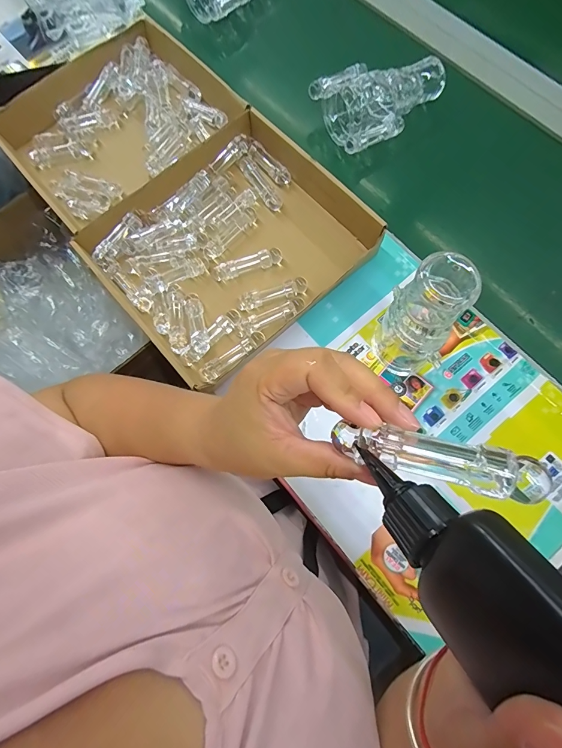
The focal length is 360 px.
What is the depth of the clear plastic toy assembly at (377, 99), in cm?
53.8
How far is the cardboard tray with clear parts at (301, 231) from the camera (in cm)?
48.5
